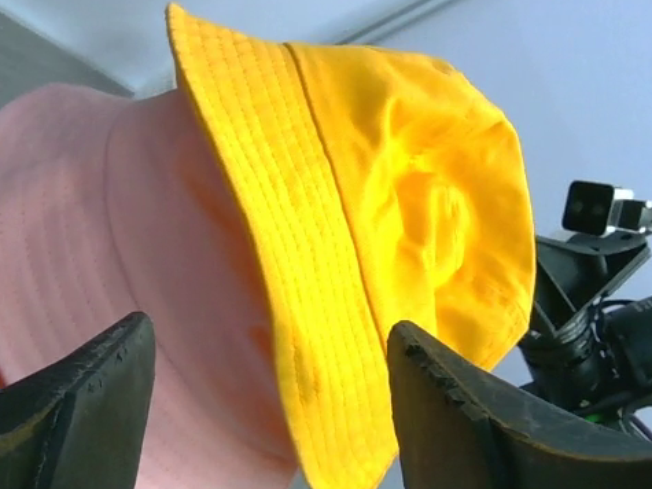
Q: When swapping the pink hat near (100,223) and the yellow hat near (368,147), which object travels toward the right of the frame: the yellow hat near (368,147) or the pink hat near (100,223)?
A: The pink hat.
Q: Moving the center of a region of interest from the pink hat near (100,223) over to the yellow hat near (368,147), is the horizontal move to the left or right?
A: Right.
